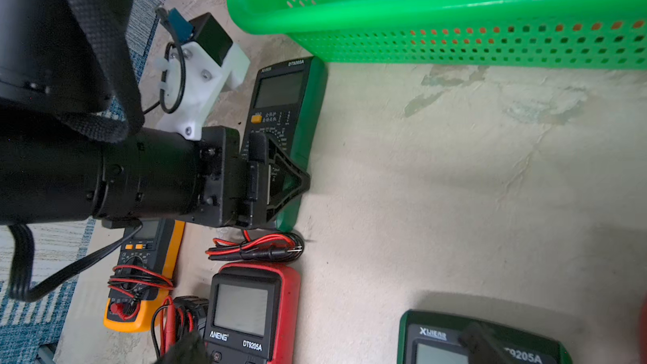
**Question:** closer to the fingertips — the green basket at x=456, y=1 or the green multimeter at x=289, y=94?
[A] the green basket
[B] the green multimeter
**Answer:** A

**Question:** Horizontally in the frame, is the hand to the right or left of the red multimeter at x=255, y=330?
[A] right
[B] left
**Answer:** A

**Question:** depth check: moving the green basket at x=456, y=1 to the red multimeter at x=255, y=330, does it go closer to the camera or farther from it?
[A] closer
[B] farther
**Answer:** B

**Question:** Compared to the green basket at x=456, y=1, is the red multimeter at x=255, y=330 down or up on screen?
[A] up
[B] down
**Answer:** B

